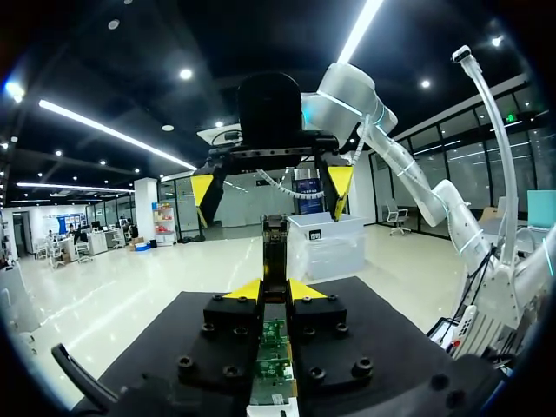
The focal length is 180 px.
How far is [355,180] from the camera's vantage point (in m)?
5.309

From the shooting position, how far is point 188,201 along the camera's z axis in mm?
5635

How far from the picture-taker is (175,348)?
0.933 ft

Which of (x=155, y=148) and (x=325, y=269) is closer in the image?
(x=325, y=269)

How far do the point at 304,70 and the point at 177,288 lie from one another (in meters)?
3.513

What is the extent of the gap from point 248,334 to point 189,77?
2.605m

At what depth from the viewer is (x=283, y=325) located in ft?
0.720

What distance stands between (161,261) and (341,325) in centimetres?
452.6

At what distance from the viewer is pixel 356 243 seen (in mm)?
2312

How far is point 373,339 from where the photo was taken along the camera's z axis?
0.286m

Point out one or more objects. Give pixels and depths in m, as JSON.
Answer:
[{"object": "module", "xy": [275, 247], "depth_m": 0.103}]

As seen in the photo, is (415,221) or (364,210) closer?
(415,221)

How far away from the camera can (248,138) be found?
187mm

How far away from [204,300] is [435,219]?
907 mm

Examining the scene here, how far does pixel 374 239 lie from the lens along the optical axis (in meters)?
3.992

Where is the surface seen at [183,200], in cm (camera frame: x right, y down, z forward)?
(-326.6, -38.1, 561.6)

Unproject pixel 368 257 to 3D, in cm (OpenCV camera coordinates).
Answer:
(155.2, 80.5, 285.5)
